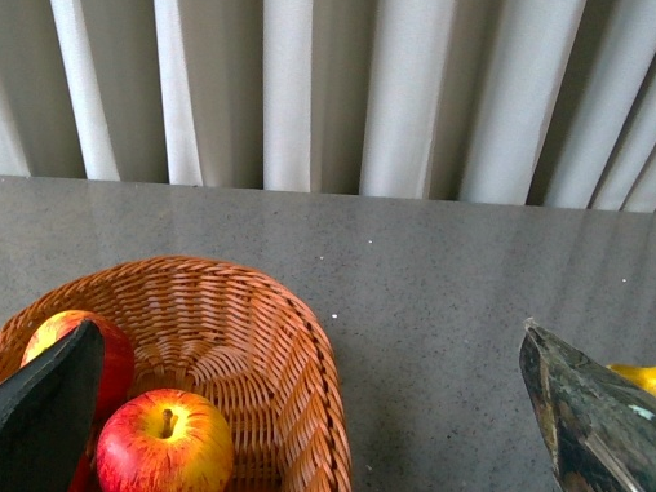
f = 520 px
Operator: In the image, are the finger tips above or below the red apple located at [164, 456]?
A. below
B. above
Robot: B. above
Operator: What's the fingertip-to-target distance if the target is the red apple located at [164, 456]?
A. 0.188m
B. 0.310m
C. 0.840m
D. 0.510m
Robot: A. 0.188m
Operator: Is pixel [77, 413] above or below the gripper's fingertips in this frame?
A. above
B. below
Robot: B. below
